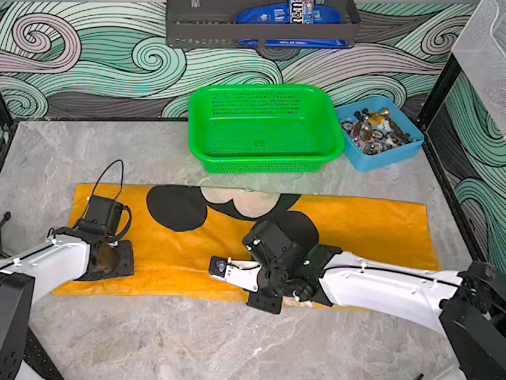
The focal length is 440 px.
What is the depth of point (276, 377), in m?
0.808
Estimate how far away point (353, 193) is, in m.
1.090
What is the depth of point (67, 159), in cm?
115.0
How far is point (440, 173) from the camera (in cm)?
118.9
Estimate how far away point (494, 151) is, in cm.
100.0
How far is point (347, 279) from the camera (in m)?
0.583
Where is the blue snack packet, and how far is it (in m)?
(301, 6), 0.915 m
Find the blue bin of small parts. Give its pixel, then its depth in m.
(377, 133), 1.199 m
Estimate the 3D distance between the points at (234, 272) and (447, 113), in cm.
78.2
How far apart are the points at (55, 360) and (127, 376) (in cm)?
14.1
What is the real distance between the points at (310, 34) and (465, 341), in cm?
63.7
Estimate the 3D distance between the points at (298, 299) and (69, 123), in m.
0.828
